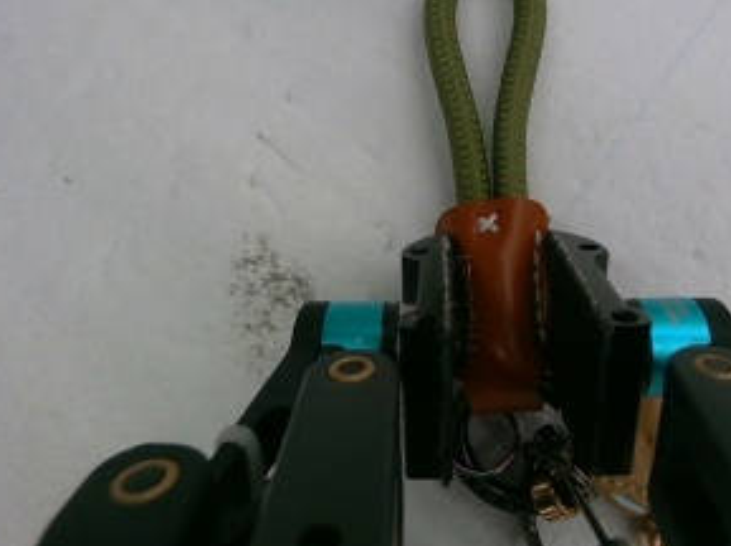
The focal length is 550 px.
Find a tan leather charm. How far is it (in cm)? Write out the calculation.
Pixel: (497, 228)
Endpoints: (491, 200), (491, 410)
Span in pixels = 410 - 200 = 210 px
Real span ~ 3.3 cm
Distance from the camera = focal length * real span / span in pixels = 550 * 3.3 / 210 = 8.6 cm
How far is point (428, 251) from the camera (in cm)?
8.7
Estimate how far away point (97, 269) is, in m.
0.117
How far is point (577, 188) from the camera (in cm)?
11.8
